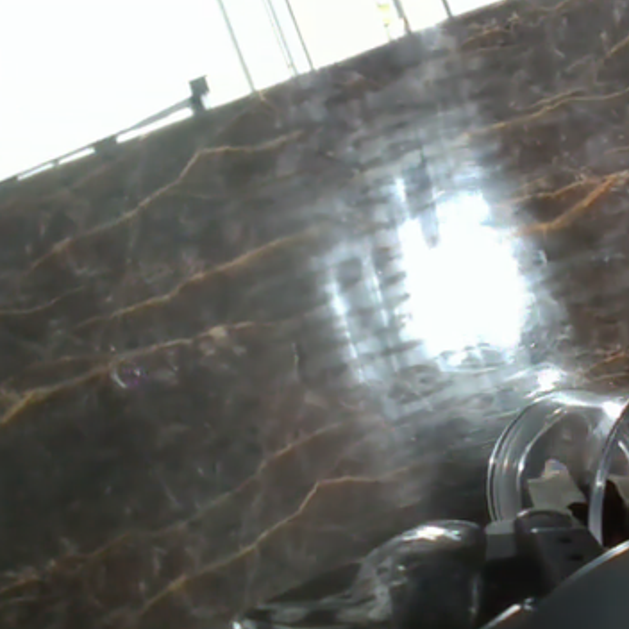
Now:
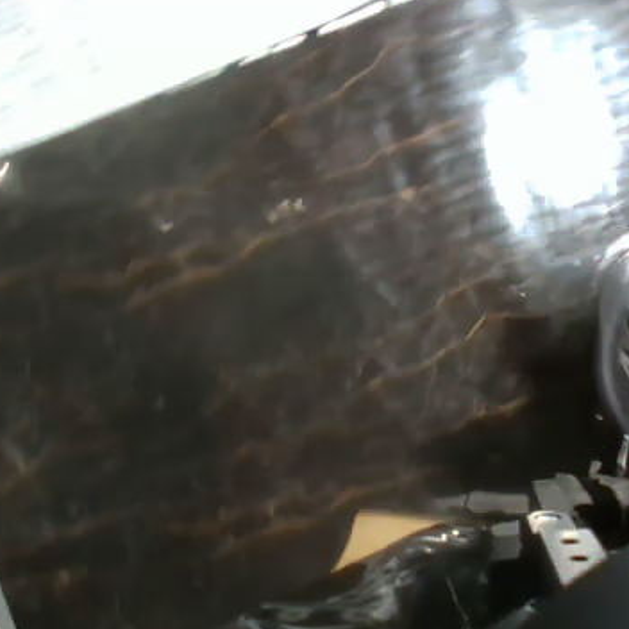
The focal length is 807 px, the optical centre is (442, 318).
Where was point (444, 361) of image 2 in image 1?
[268, 545]
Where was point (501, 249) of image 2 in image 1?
[338, 395]
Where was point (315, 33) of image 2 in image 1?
[109, 142]
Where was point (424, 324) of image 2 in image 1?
[242, 497]
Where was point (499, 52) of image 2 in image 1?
[328, 163]
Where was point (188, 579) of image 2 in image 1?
out of view
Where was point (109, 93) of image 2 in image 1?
out of view
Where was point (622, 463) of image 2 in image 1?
out of view
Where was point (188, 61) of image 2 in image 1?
out of view
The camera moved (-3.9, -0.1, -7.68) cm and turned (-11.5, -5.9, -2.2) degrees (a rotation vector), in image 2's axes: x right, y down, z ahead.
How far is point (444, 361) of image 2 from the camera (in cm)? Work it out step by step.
Match in image 1: (268, 545)
Lens distortion: small
Corrected for the turn = (268, 545) rotated by (11.5, 5.9, 2.2) degrees = (353, 370)
Disparity in x = 353 - 444 = -91 px
Pixels from centre = 353 - 442 = -89 px
Depth = (focal length * move right - pixels from centre * move ahead) / disparity = (807 * (-3.9) - (-89) * (-7.68)) / (-91) = (-3147.3 - 683.52) / (-91) = -3830.82 / (-91) = 42.1 cm
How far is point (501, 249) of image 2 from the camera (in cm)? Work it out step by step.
Match in image 1: (338, 395)
Lens distortion: small
Corrected for the turn = (338, 395) rotated by (11.5, 5.9, 2.2) degrees = (422, 230)
Disparity in x = 422 - 501 = -79 px
Pixels from centre = 422 - 442 = -20 px
Depth = (focal length * move right - pixels from centre * move ahead) / disparity = (807 * (-3.9) - (-20) * (-7.68)) / (-79) = (-3147.3 - 153.6) / (-79) = -3300.9 / (-79) = 41.8 cm
